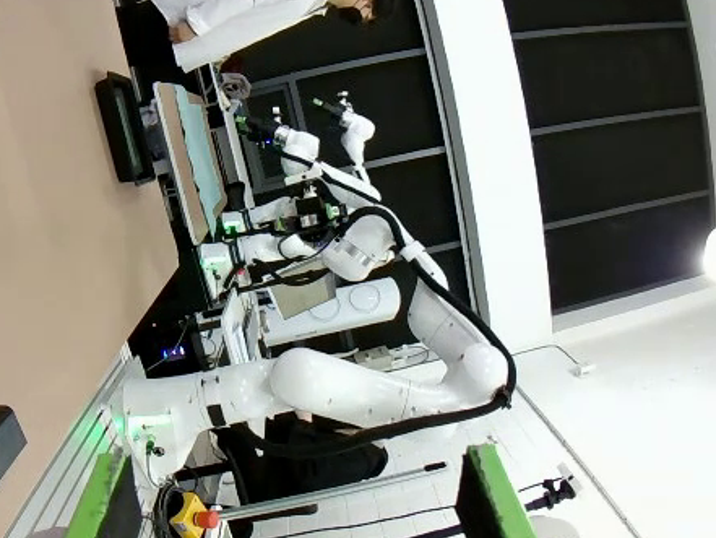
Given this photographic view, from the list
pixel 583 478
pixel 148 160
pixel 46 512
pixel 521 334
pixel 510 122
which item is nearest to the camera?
pixel 46 512

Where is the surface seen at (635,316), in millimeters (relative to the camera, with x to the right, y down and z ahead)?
(2820, 446, 5510)

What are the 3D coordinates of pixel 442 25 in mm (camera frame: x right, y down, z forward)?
(723, -2004, 4558)

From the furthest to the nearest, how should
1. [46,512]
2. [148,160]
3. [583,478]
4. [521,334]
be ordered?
[521,334], [583,478], [148,160], [46,512]

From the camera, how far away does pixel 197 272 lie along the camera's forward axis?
2061mm

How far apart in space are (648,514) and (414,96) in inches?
147.93

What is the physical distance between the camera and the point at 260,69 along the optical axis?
4761mm

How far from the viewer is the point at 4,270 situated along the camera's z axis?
0.45m

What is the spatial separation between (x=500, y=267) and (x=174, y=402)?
14.749 ft

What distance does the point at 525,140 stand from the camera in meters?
4.92

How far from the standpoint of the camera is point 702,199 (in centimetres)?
558.9

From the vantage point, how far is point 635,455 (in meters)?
3.64

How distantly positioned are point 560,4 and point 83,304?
5355 millimetres

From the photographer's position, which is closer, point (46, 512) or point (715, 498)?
point (46, 512)

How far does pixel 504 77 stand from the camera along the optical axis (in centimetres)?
474.9

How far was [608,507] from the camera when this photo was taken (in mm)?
3267

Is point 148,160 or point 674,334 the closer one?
point 148,160

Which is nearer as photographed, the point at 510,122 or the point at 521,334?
the point at 510,122

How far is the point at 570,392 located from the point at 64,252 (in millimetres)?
4617

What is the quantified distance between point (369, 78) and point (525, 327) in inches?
104.85

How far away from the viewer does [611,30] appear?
4.95 metres

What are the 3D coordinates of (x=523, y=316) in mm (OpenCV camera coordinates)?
(1554, 427, 5358)

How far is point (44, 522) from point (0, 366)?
0.36 m
